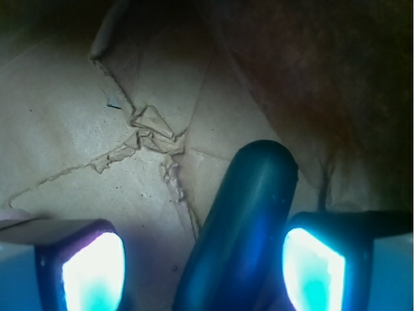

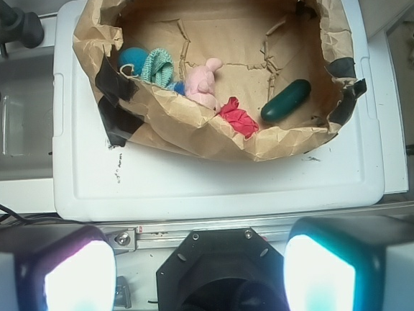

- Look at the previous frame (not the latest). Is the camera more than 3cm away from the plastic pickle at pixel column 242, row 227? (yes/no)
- Yes
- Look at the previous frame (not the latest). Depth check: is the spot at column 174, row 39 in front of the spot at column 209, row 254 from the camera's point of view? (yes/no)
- No
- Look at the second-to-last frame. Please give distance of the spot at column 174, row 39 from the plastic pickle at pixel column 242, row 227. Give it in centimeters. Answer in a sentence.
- My estimate is 8.6cm.
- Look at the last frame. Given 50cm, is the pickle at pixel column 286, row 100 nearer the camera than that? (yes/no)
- Yes
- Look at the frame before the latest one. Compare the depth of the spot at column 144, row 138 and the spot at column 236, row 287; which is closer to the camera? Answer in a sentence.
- The spot at column 236, row 287 is nearer the lens.
